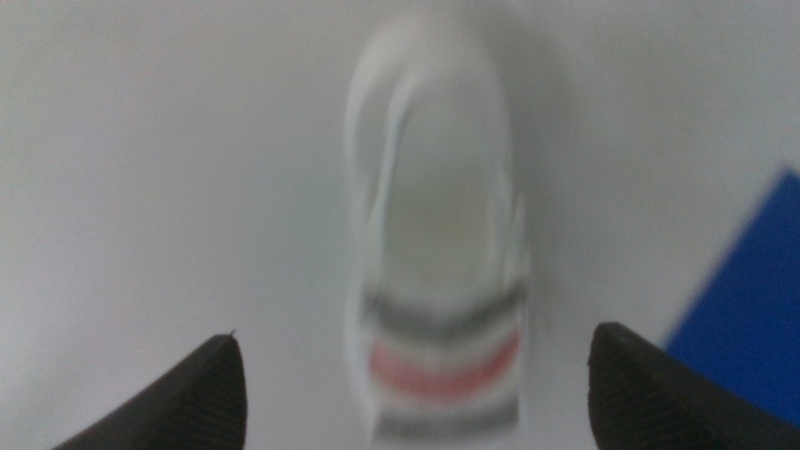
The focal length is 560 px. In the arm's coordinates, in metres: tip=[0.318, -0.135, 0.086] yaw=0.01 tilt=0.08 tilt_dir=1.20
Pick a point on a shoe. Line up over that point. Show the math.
Shoe: pixel (436, 236)
Spot straight below the gripper: (409, 262)
Offset right in the picture ≈ 0.009 m
Offset up in the picture ≈ 0.007 m
Picture right, in the arm's axes = (cos(yaw), sin(yaw)) = (cos(0.01), sin(0.01)) = (1.000, 0.010)
Picture up, in the arm's axes = (-sin(yaw), cos(yaw)) = (-0.010, 1.000)
Move = offset right × picture right + offset up × picture up = 0.009 × (1.000, 0.010) + 0.007 × (-0.010, 1.000) = (0.009, 0.007) m
Target = tip + move = (0.318, -0.135) + (0.009, 0.007) = (0.327, -0.128) m
Distance to move = √(0.009² + 0.007²) = 0.011 m
Lined up before moving (within 0.02 m)? 0.011 < 0.02, so yes
